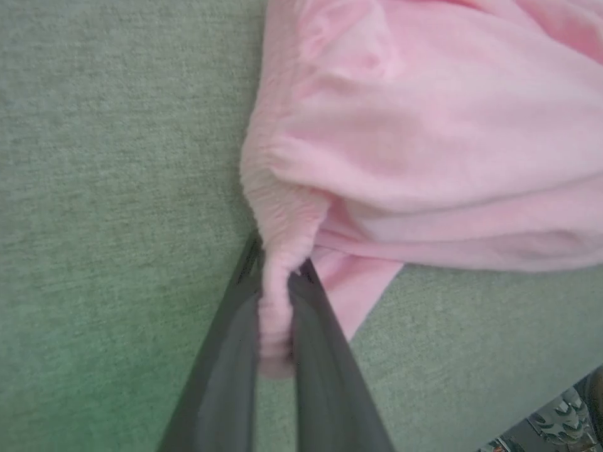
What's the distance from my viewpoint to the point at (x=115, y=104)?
roughly 87 millimetres
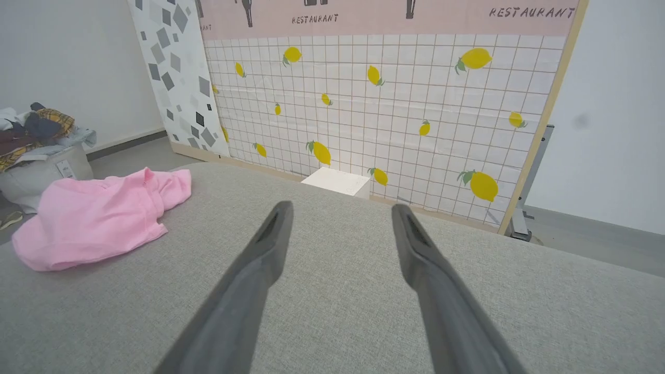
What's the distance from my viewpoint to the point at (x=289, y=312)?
roughly 248 millimetres
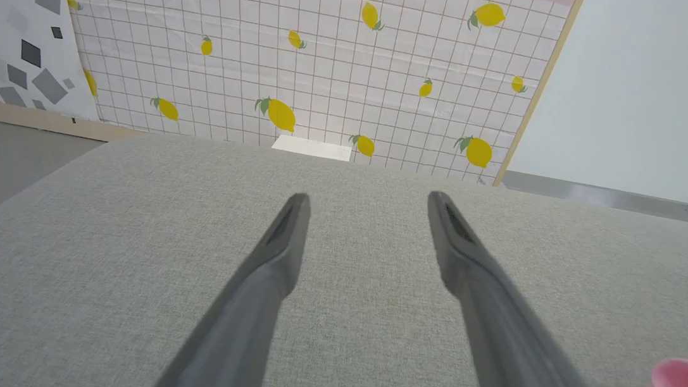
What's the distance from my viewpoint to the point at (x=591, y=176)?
roughly 1093 millimetres
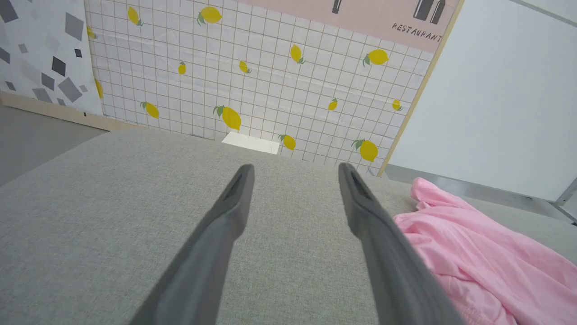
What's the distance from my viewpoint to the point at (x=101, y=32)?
roughly 799 millimetres
